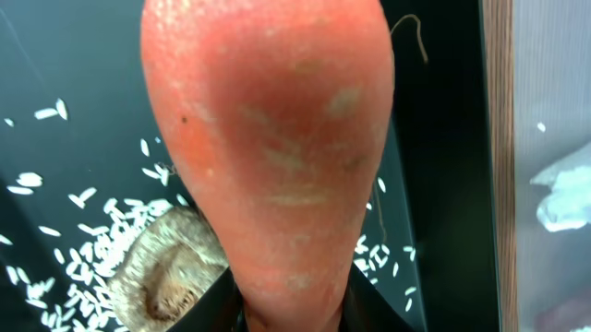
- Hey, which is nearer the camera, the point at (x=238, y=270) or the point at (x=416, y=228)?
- the point at (x=238, y=270)
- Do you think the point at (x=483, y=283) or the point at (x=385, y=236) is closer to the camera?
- Should be the point at (x=483, y=283).
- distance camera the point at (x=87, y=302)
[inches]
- It's roughly 4.9 in from the lens.
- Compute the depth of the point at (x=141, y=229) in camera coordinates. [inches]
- The point at (x=141, y=229) sits about 4.8 in away.
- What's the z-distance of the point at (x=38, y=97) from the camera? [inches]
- About 4.1 in.
